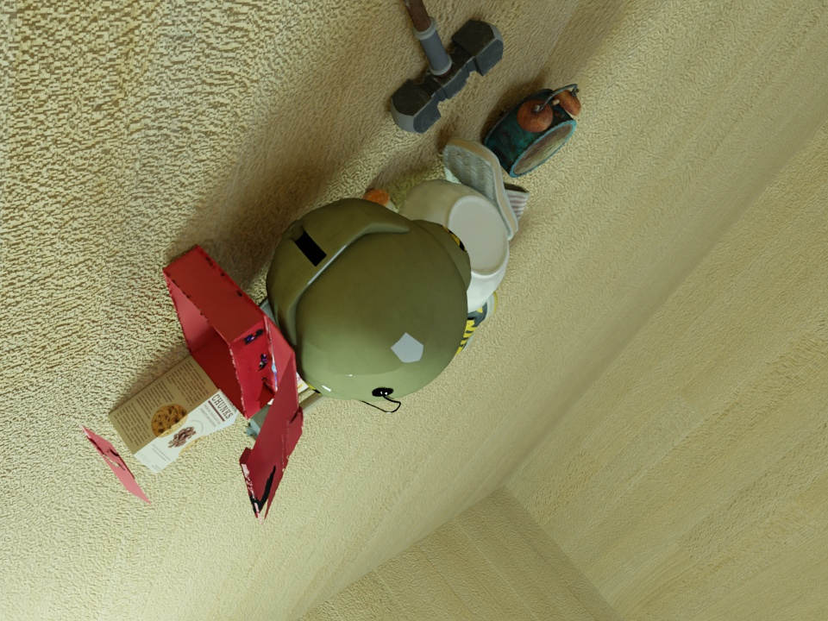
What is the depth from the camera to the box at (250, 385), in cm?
89.0
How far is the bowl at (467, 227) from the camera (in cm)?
105.4
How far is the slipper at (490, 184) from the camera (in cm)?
112.9
